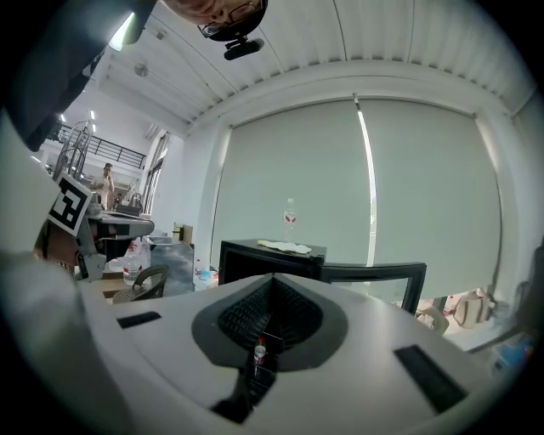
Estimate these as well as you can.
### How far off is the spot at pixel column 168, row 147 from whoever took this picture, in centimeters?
About 268.0 centimeters from the camera.

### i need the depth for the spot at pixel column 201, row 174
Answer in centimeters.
The spot at pixel column 201, row 174 sits about 157.8 centimeters away.

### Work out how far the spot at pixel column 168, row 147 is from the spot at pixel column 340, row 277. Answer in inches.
About 172.1 inches.

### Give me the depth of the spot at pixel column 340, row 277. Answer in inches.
Looks like 10.5 inches.

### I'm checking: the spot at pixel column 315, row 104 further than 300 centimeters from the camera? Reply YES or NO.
NO

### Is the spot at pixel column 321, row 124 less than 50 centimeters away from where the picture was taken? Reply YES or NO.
NO

